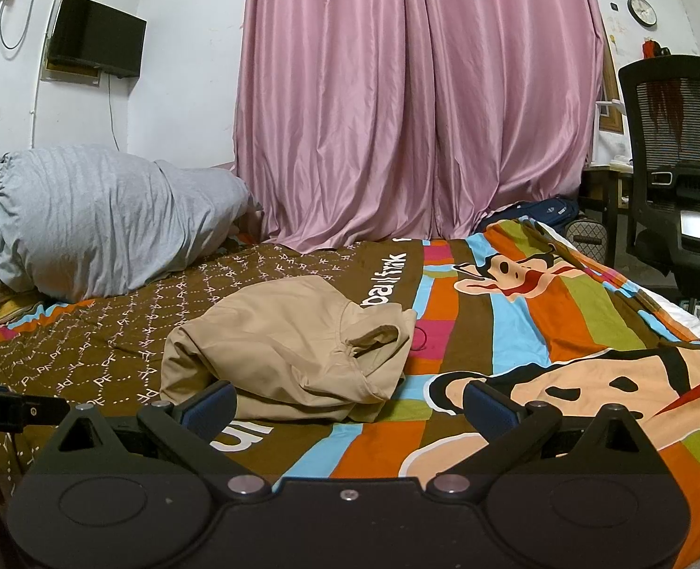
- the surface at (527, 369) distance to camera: 0.379 m
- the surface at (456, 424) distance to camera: 0.267 m
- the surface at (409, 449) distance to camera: 0.246 m
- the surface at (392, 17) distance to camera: 1.174 m
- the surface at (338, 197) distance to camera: 1.270 m
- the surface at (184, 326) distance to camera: 0.331 m
